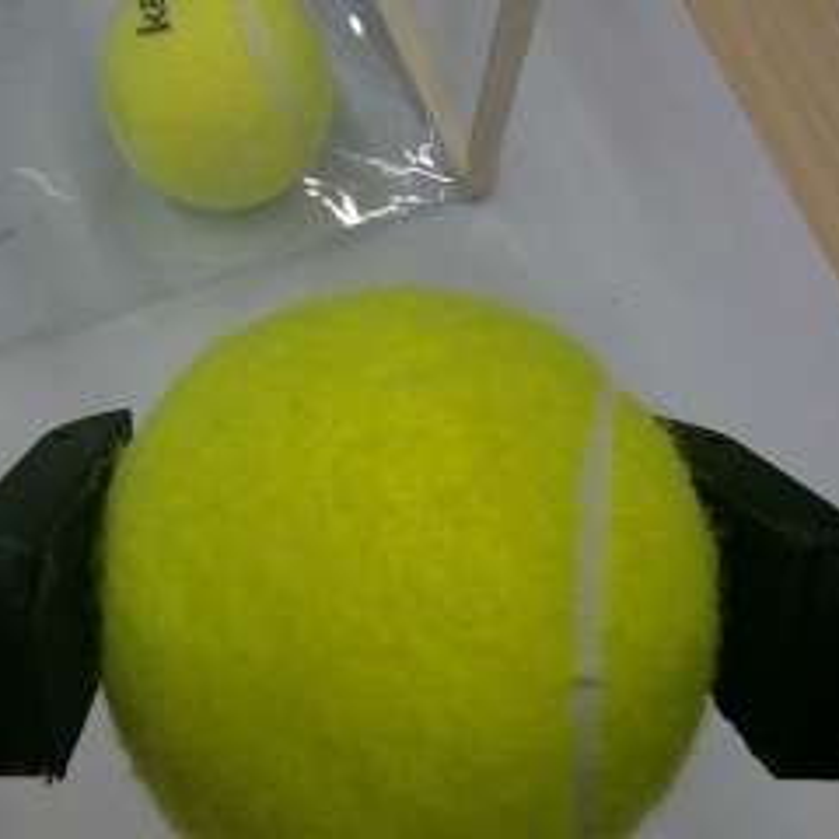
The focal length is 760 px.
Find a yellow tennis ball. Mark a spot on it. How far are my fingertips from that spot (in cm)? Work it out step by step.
Where the fingertips would meet: pixel (376, 463), depth ≈ 11.2 cm
Yellow tennis ball: pixel (218, 96), depth ≈ 19.6 cm
Forward = object depth − fingertip depth = 19.6 − 11.2 = 8.4 cm
Right of the fingertips ≈ -3.4 cm
Down from the fingertips ≈ -9.0 cm
Distance = √(forward² + right² + down²) = √(8.4² + (-3.4)² + (-9.0)²) = 12.8 cm
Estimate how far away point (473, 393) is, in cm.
6.8
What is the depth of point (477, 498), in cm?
6.3
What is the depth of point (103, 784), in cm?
20.6
